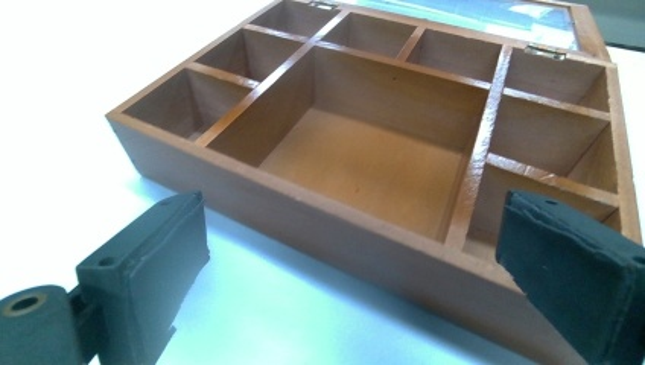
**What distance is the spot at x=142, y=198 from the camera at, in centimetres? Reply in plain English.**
The spot at x=142, y=198 sits 21.0 centimetres from the camera.

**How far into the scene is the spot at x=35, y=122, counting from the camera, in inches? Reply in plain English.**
The distance between the lens and the spot at x=35, y=122 is 10.2 inches.

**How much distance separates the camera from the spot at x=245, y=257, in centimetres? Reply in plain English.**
The depth of the spot at x=245, y=257 is 18.3 centimetres.

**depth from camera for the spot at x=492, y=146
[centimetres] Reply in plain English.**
Along the camera's viewing axis, the spot at x=492, y=146 is 22.1 centimetres out.

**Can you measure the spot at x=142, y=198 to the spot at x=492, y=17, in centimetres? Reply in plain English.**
Straight-line distance, the spot at x=142, y=198 to the spot at x=492, y=17: 36.9 centimetres.

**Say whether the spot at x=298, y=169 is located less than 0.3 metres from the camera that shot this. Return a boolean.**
true

